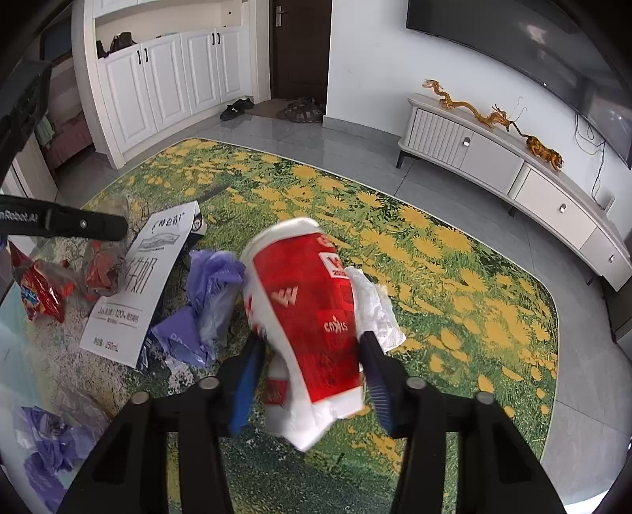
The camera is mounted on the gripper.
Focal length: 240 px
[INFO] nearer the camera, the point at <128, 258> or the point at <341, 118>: the point at <128, 258>
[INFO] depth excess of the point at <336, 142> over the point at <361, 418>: 1223 millimeters
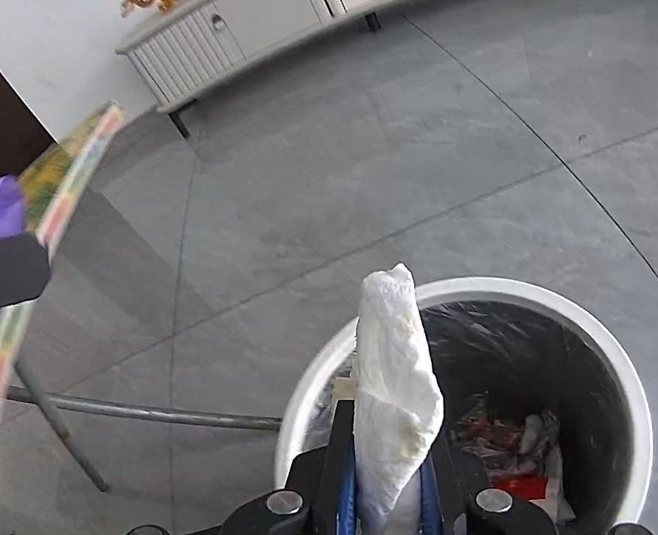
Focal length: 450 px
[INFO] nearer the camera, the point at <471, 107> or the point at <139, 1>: the point at <471, 107>
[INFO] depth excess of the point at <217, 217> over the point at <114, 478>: 356 millimeters
